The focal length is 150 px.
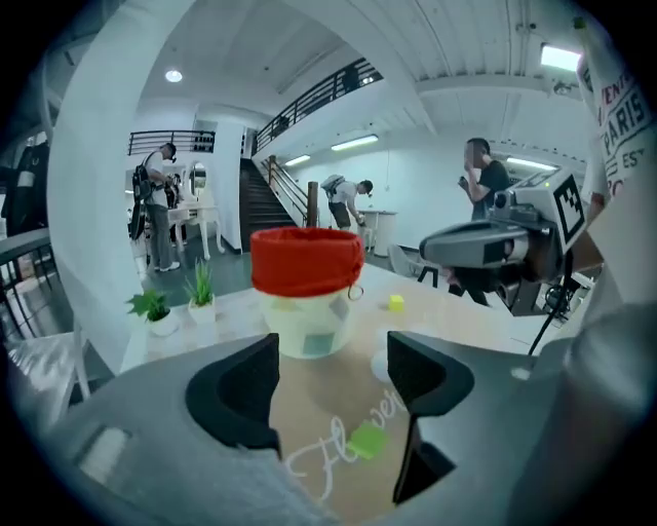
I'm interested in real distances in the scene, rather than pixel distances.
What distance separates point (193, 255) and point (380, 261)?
309.0 cm

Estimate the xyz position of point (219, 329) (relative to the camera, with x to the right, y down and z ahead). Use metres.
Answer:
(-0.224, 0.142, 0.253)

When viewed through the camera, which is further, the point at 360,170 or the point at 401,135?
the point at 360,170

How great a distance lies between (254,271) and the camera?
20.5 centimetres

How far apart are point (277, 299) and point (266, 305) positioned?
32 millimetres

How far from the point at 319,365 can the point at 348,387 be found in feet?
0.186

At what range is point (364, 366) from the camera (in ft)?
0.698

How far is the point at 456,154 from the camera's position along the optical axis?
81.32 inches

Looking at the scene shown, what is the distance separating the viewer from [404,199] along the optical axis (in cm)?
295.2

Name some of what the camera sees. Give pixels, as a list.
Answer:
- green block (368, 441)

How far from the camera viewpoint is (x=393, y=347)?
0.256ft

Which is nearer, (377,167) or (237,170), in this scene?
(237,170)

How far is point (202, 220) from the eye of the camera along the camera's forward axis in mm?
1764

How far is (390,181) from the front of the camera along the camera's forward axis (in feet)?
10.047

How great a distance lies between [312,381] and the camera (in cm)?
18.5

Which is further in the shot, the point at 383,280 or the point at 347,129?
the point at 347,129

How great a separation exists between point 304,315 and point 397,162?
12.116 ft

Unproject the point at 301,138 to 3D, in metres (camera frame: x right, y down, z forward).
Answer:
(-0.747, -2.948, 3.210)
